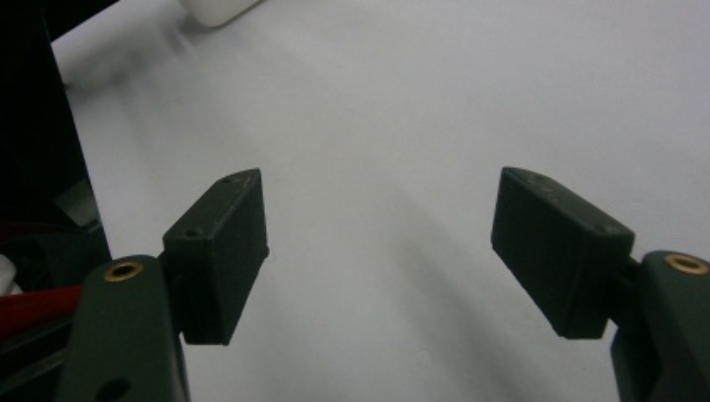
**What's the camera's distance to point column 543, row 216?**
Looking through the camera, point column 543, row 216 is about 0.084 m away.

**What's the camera's distance to point column 389, row 82?**
Looking through the camera, point column 389, row 82 is about 0.232 m away.

**What's the camera's distance to point column 300, row 218?**
Looking through the camera, point column 300, row 218 is about 0.191 m away.

**What's the camera's distance to point column 241, row 295?**
Looking through the camera, point column 241, row 295 is about 0.088 m away.

**What's the camera's distance to point column 486, row 20?**
Looking through the camera, point column 486, row 20 is about 0.239 m away.

**What's the camera's distance to point column 655, row 186?**
Looking through the camera, point column 655, row 186 is about 0.148 m away.

